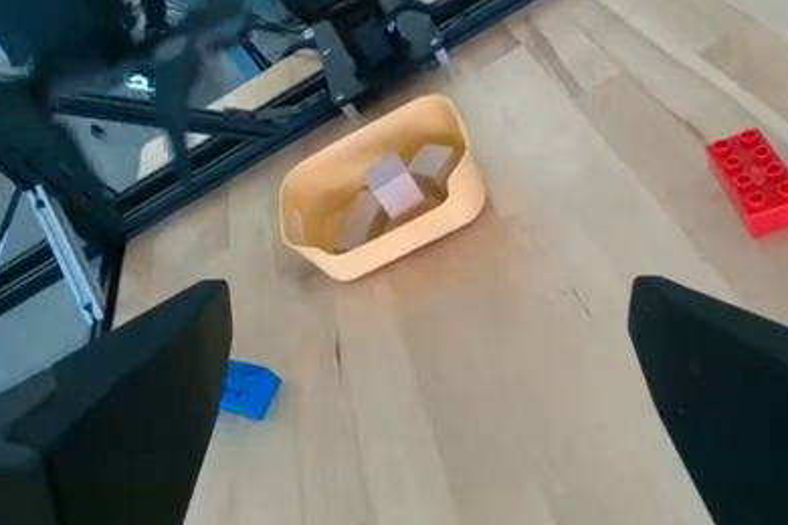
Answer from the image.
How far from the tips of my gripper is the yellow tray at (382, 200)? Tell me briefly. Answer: The gap between the jaw tips and the yellow tray at (382, 200) is about 36.4cm.
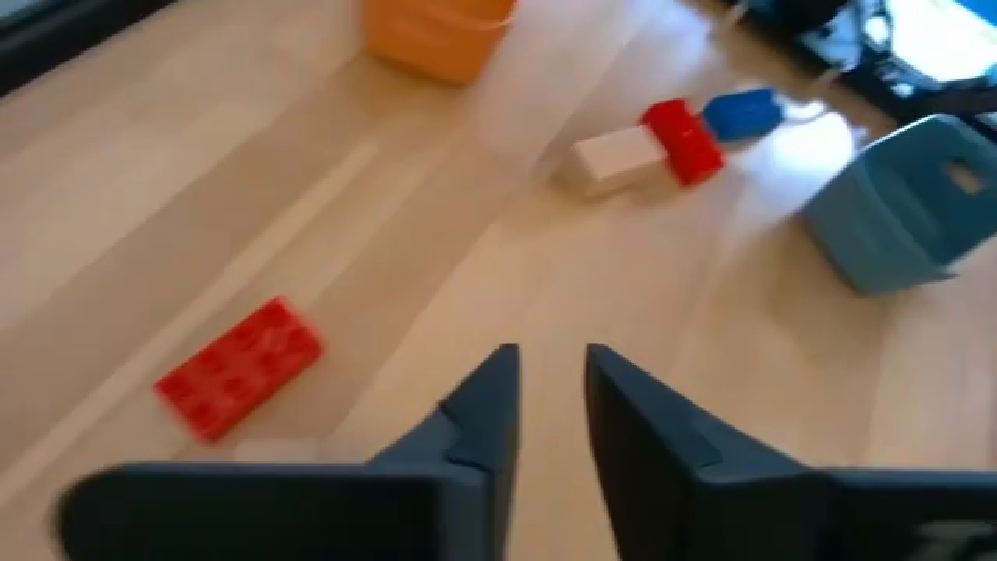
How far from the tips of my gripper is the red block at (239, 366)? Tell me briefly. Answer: The gap between the jaw tips and the red block at (239, 366) is about 16.9cm.
